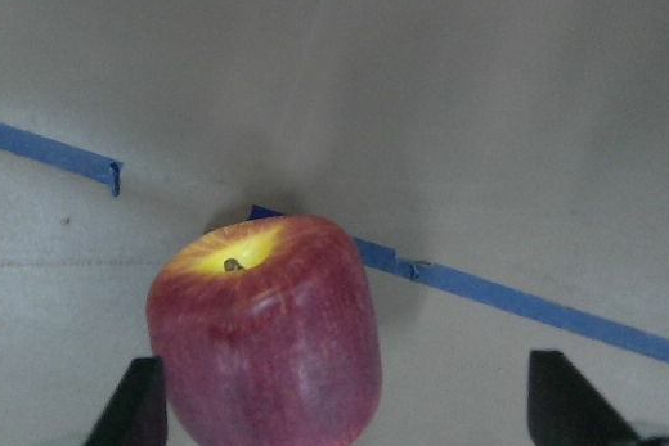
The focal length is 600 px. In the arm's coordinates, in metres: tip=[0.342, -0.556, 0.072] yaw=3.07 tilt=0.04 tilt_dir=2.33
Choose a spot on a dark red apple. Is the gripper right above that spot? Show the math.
Dark red apple: pixel (263, 321)
Spot straight below the gripper: (337, 342)
Error right in the image: about -0.022 m
Error up in the image: about 0.009 m
Image right, in the arm's axes = (cos(yaw), sin(yaw)) = (cos(3.07), sin(3.07)) = (-0.997, 0.072)
Image up, in the arm's axes = (-sin(yaw), cos(yaw)) = (-0.072, -0.997)
Move = error right * image right + error up * image up = -0.022 * (-0.997, 0.072) + 0.009 * (-0.072, -0.997) = (0.021, -0.011) m
Goal = tip + move = (0.342, -0.556) + (0.021, -0.011) = (0.363, -0.567) m
Distance to move = sqrt(0.021^2 + (-0.011)^2) = 0.024 m
Lined up (within 0.02 m)? 0.024 >= 0.02, so no
